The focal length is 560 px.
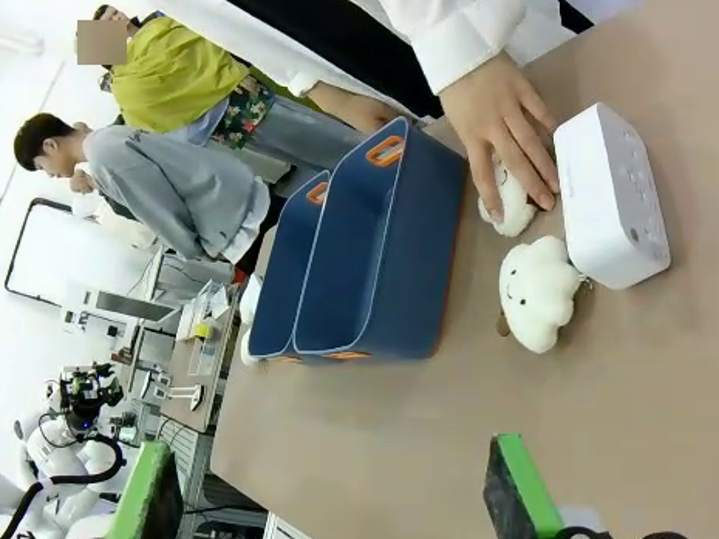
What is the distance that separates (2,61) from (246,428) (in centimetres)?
552.5

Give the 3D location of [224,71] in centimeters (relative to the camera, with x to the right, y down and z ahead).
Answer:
(-54.4, -80.1, 213.1)

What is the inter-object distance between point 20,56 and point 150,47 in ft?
13.125

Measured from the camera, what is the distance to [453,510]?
1.608ft

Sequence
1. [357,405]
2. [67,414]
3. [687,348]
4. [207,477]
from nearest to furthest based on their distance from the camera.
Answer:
[687,348] < [357,405] < [67,414] < [207,477]

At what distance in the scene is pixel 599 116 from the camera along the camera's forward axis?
38.7 centimetres

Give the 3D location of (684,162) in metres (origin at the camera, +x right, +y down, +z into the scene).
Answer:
(0.255, -0.087, 0.386)

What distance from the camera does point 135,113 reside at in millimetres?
2201

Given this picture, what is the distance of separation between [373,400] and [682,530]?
0.437m

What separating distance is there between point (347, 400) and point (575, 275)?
407 mm

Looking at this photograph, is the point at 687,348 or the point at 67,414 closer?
the point at 687,348

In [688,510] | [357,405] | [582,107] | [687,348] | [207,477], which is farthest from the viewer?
[207,477]

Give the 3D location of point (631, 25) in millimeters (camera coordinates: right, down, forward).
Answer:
(268, -246, 477)

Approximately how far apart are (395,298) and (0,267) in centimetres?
503.4

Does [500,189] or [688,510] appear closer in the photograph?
[688,510]

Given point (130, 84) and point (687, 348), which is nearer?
point (687, 348)

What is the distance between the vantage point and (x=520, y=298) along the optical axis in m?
0.447

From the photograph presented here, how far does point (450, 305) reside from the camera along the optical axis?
0.604 meters

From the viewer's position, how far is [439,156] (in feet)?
2.069

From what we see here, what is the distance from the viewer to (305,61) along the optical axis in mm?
820

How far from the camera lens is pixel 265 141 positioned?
2.275m

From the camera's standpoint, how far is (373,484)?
622 mm

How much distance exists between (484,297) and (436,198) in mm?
130
